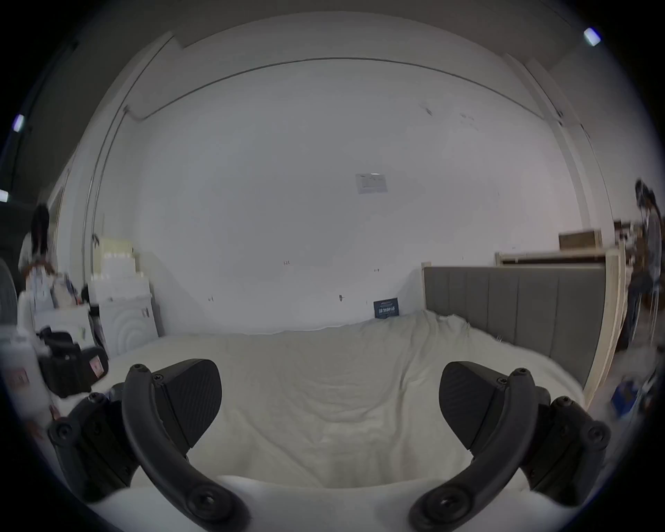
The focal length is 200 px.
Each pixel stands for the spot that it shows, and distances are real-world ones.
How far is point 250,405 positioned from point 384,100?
2.273m

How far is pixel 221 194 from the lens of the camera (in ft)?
4.353

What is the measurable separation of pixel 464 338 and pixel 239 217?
1539 mm

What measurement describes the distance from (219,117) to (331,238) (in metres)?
1.651

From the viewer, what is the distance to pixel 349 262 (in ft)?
4.393

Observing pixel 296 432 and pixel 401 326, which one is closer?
pixel 296 432

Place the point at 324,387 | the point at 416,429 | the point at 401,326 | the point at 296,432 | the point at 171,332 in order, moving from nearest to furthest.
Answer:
the point at 416,429, the point at 296,432, the point at 324,387, the point at 401,326, the point at 171,332

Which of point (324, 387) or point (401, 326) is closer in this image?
point (324, 387)

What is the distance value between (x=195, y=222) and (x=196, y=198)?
0.211 m

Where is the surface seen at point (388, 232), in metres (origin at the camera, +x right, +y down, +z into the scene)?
(0.395, -0.243, 1.347)

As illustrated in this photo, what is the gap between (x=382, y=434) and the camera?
0.332 m

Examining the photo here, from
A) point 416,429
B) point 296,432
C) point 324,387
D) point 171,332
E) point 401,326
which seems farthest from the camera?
point 171,332

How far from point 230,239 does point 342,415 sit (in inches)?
52.43

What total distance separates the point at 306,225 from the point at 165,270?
1.309m

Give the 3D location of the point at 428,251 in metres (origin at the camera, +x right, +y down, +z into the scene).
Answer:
(0.717, -0.113, 1.352)

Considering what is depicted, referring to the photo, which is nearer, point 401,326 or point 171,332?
point 401,326

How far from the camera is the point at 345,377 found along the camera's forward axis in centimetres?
60.5

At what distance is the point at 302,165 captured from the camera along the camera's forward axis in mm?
1341

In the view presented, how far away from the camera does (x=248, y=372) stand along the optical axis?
0.681 m

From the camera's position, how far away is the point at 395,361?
2.126 ft

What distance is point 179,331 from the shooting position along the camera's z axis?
1.296 metres

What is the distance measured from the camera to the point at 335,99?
1347mm

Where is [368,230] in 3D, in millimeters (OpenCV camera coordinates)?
(249, -248, 1344)
